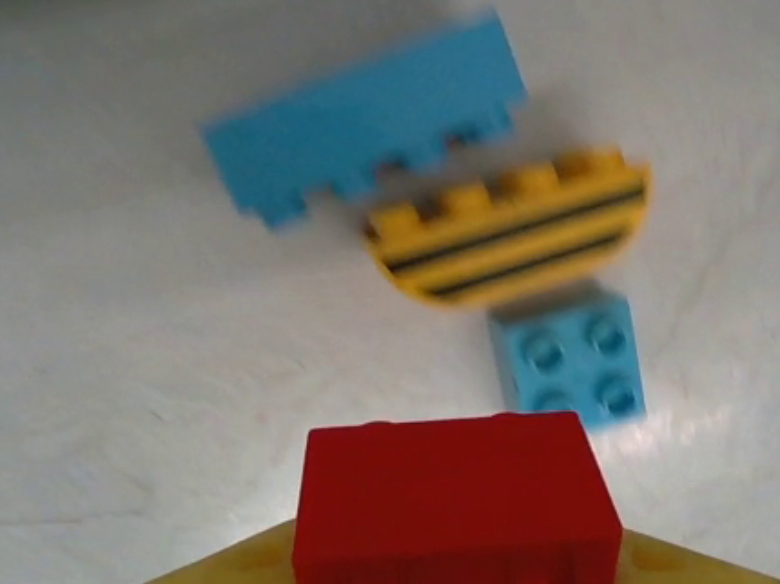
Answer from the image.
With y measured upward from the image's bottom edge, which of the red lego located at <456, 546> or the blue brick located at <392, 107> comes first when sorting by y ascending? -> The red lego
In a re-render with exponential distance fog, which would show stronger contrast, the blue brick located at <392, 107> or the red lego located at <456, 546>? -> The red lego
